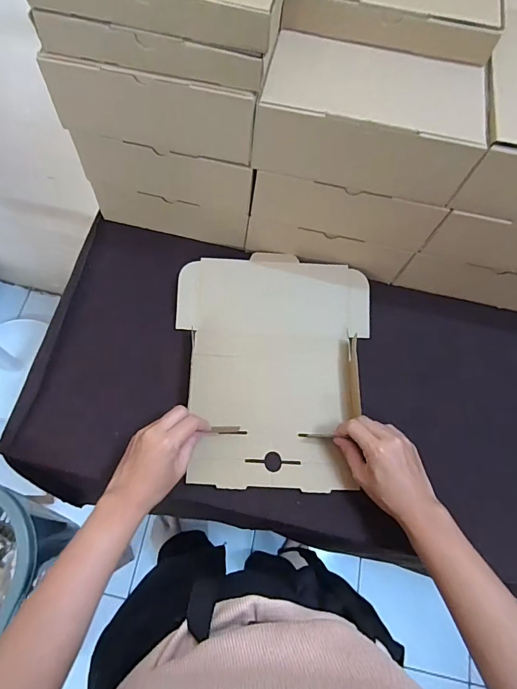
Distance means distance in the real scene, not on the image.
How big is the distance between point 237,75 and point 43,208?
1.016m

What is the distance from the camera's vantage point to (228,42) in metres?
0.333

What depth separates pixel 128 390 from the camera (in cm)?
49.3

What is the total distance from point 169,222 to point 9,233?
93.5 centimetres

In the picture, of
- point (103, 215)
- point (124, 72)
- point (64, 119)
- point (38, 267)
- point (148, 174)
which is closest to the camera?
point (124, 72)

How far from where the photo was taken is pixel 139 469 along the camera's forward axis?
377 mm

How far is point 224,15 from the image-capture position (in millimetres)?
320

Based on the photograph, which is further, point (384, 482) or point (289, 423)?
point (289, 423)

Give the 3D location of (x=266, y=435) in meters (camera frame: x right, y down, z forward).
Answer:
(0.008, 0.109, 0.477)

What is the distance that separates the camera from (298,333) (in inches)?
20.70

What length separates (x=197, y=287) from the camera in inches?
20.81

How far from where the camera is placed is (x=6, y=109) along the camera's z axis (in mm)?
941

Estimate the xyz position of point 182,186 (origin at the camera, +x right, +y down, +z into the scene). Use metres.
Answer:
(-0.092, -0.187, 0.479)

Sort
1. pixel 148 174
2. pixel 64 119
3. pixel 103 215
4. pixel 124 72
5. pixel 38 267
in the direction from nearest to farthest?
pixel 124 72, pixel 64 119, pixel 148 174, pixel 103 215, pixel 38 267

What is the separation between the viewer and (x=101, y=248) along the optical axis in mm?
532

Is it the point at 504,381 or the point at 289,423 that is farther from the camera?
the point at 504,381

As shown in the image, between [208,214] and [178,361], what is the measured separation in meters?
0.192

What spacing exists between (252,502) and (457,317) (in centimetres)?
38.6

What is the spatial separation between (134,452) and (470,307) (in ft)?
1.607

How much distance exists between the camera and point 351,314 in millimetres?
542

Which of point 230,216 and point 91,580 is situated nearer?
point 91,580

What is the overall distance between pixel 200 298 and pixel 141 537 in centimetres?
87.7

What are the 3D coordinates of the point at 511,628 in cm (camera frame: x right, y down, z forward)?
(19.9, 22.5, 32.7)
